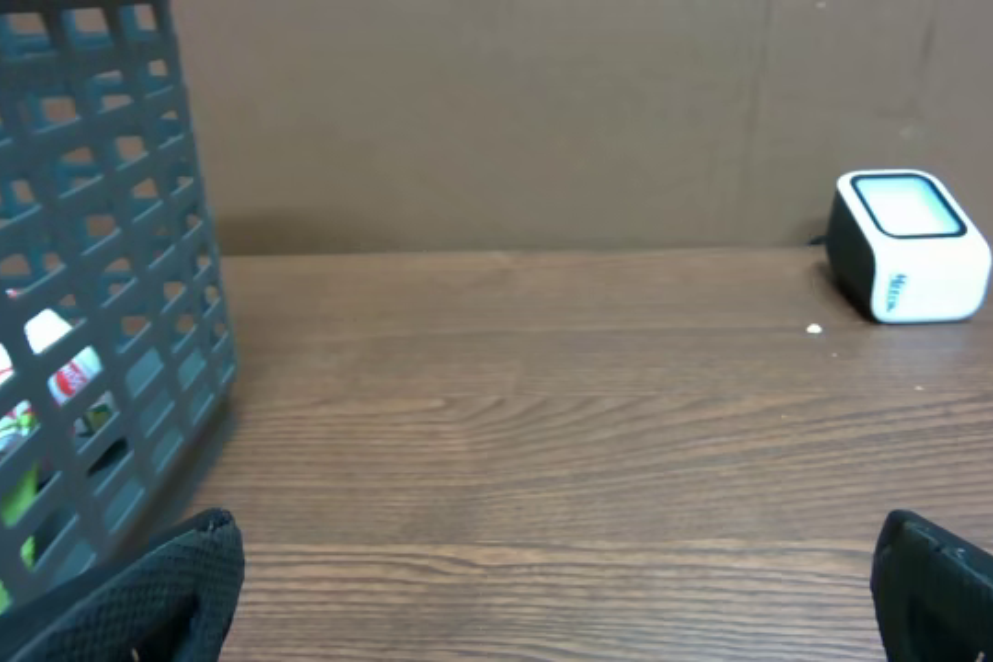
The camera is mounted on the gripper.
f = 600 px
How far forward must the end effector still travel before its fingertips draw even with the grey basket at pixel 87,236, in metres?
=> Roughly 0.158 metres.
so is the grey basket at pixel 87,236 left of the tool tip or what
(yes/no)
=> yes
